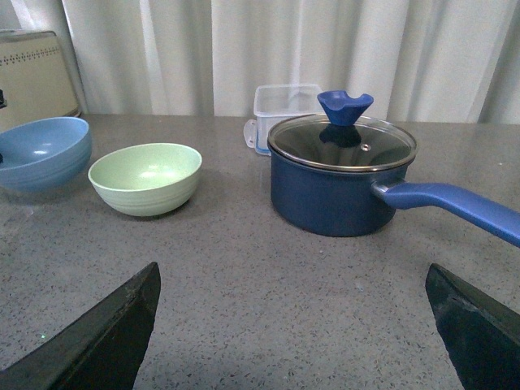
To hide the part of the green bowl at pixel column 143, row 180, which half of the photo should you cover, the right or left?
left
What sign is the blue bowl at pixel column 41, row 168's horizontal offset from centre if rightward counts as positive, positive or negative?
negative
